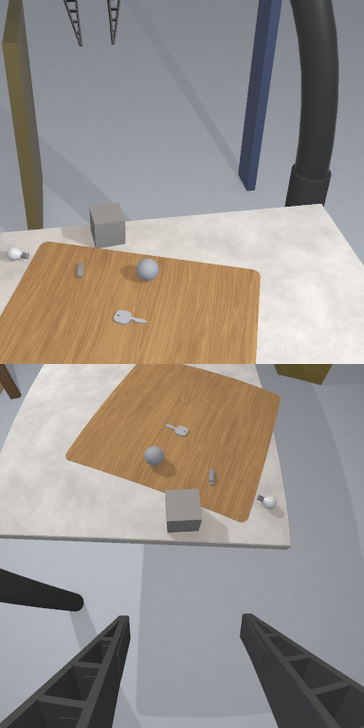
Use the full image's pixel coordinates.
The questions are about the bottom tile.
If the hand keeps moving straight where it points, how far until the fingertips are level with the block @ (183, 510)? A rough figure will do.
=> ~12 inches
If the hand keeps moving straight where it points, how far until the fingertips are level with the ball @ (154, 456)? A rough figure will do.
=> ~15 inches
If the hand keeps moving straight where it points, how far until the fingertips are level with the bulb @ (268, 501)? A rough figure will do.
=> ~14 inches
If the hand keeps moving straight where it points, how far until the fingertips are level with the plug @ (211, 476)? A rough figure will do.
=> ~16 inches
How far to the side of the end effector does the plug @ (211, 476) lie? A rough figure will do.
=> Right 3 inches
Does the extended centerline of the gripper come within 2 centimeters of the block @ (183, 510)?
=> No
